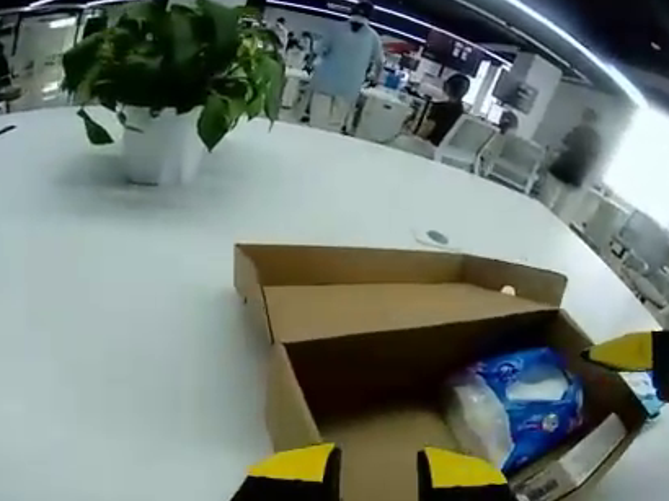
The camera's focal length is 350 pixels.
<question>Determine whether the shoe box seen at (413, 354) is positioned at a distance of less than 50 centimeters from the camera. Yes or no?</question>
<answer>Yes.</answer>
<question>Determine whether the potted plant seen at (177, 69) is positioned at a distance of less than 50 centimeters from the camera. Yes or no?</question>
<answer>Yes.</answer>
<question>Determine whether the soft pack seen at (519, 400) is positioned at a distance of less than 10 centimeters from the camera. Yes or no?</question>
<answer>No.</answer>
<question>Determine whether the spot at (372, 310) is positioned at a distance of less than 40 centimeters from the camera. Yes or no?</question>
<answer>Yes.</answer>
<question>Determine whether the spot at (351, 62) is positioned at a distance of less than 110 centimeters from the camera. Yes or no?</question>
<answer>No.</answer>
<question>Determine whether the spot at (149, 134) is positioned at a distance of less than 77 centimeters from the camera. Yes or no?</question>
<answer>Yes.</answer>
